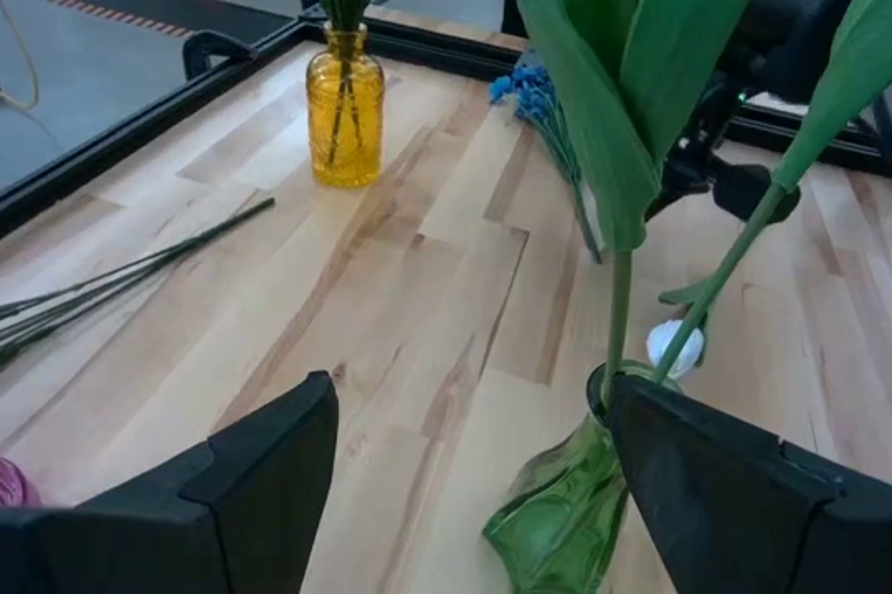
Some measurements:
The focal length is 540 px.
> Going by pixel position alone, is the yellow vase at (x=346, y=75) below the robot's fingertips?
No.
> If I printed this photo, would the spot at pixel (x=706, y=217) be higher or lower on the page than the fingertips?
Higher.
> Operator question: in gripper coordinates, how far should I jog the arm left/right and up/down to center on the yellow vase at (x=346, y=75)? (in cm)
Left: 7.7cm / up: 8.0cm.
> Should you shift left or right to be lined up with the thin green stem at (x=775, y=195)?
Right.
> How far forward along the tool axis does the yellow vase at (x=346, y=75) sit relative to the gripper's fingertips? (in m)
Roughly 0.361m.
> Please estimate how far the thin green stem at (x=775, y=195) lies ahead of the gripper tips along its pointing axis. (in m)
Roughly 0.059m.
